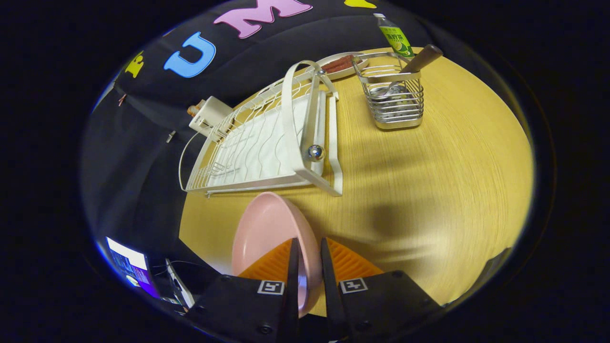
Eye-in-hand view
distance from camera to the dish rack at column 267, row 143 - 33 cm.
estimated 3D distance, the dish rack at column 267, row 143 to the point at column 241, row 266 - 28 cm.
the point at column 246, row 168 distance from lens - 34 cm.
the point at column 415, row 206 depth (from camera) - 14 cm.
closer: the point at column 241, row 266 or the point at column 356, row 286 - The point at column 356, row 286.
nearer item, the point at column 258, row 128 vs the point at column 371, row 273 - The point at column 371, row 273.
